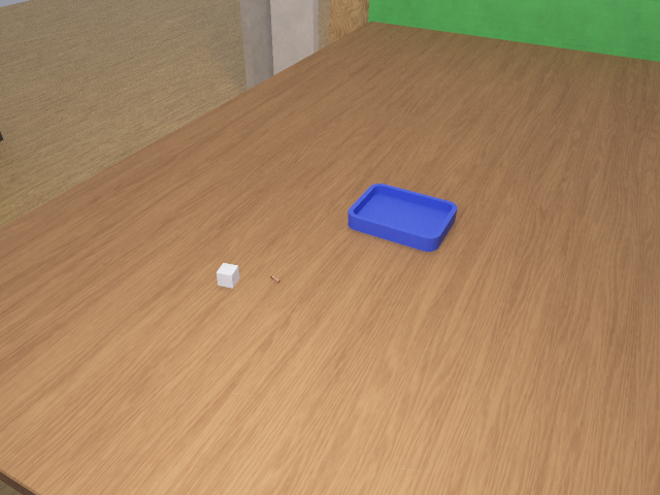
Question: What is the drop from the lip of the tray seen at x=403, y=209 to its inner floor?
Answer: 0.7 in

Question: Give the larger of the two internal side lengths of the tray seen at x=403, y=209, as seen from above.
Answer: 5.7 in

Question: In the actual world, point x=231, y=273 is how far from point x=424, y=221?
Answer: 13.5 in

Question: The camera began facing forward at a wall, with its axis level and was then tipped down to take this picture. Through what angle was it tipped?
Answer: 36°

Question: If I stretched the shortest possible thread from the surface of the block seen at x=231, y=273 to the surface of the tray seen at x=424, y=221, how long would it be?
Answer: 8.5 in

